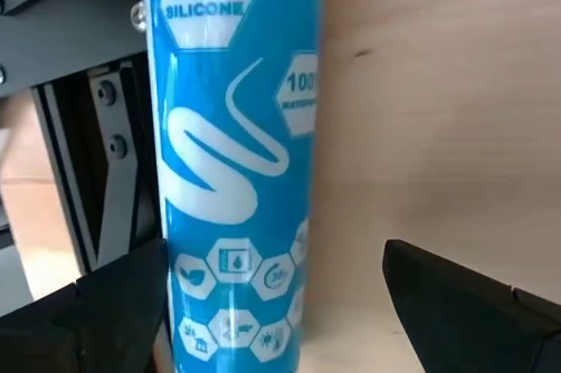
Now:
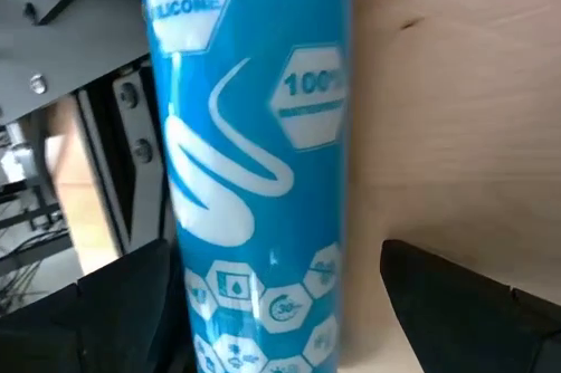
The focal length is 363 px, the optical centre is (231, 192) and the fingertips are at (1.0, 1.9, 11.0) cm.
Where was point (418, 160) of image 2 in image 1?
[364, 162]
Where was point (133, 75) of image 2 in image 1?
[112, 74]
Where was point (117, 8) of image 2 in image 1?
[99, 10]
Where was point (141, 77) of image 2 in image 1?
[120, 77]
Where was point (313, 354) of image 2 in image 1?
[293, 317]
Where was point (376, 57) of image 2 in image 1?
[335, 76]
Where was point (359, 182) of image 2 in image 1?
[317, 180]
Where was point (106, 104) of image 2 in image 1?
[73, 100]
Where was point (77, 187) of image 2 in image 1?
[26, 182]
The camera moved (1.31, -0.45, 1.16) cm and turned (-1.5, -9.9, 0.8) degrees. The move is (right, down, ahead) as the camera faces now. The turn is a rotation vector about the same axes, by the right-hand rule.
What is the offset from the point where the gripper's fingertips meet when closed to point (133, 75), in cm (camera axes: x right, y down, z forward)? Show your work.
Match in image 1: (112, 74)
Lens distortion: small
Corrected for the turn = (112, 74) rotated by (1.5, 9.9, -0.8) degrees = (176, 70)
Disparity in x = 176 - 133 = 43 px
Pixels from centre = 176 - 231 = -55 px
Depth = (focal length * move right - pixels from centre * move ahead) / disparity = (363 * 1.31 - (-55) * 1.16) / 43 = (475.53 - (-63.8)) / 43 = 539.33 / 43 = 12.5 cm
Right of the camera = (x - centre x) * depth / focal length = (133 - 231) * 12.5 / 363 = -3.4 cm
Down from the camera = (y - centre y) * depth / focal length = (75 - 192) * 12.5 / 363 = -4.0 cm
Offset = (right, down, depth) - fingertips = (-3.4, -4.0, 12.5) - (1.0, 1.9, 11.0) = (-4.4, -5.9, 1.5) cm
Would the fingertips close on that exact spot? no
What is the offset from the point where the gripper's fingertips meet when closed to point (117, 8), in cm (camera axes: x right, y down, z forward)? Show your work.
Match in image 1: (99, 10)
Lens distortion: small
Corrected for the turn = (99, 10) rotated by (1.5, 9.9, -0.8) degrees = (163, 8)
Disparity in x = 163 - 117 = 46 px
Pixels from centre = 163 - 231 = -68 px
Depth = (focal length * move right - pixels from centre * move ahead) / disparity = (363 * 1.31 - (-68) * 1.16) / 46 = (475.53 - (-78.88)) / 46 = 554.41 / 46 = 12.1 cm
Right of the camera = (x - centre x) * depth / focal length = (117 - 231) * 12.1 / 363 = -3.8 cm
Down from the camera = (y - centre y) * depth / focal length = (8 - 192) * 12.1 / 363 = -6.1 cm
Offset = (right, down, depth) - fingertips = (-3.8, -6.1, 12.1) - (1.0, 1.9, 11.0) = (-4.8, -8.0, 1.1) cm
Would the fingertips close on that exact spot? no
